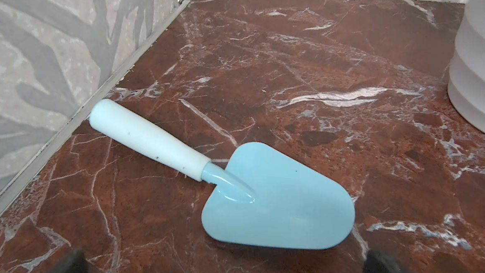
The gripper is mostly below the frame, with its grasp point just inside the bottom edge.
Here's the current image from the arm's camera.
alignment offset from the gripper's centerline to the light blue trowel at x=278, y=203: Right by 35 mm and down by 46 mm
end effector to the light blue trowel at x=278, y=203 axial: 74 mm
